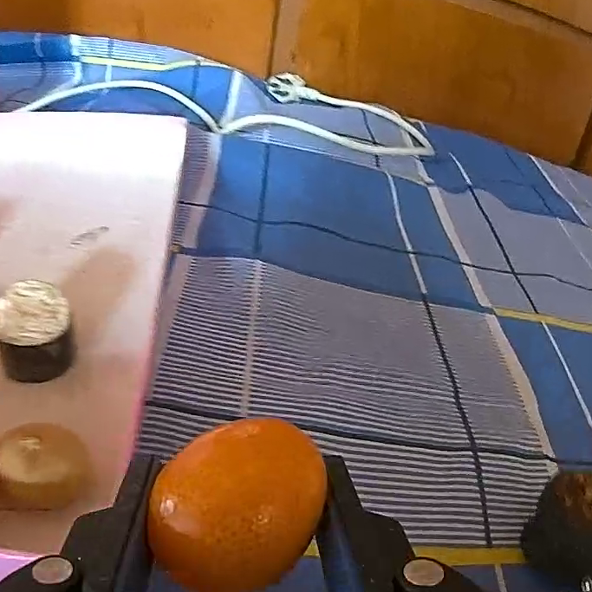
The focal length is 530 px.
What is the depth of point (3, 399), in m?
0.181
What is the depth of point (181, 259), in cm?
27.0
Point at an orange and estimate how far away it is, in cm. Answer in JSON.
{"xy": [237, 505], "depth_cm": 9.2}
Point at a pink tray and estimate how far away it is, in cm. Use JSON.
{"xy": [68, 200], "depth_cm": 29.4}
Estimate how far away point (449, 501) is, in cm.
17.6
